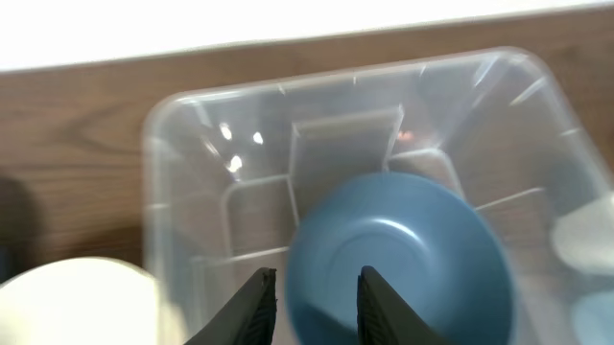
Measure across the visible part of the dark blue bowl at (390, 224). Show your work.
True size ≈ 15.3 cm
Edge pixels: (289, 258), (505, 258)
Apparent size = 505 - 289 = 216 px
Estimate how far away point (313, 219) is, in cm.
25.1
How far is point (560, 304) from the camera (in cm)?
28.9
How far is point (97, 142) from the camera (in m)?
0.339
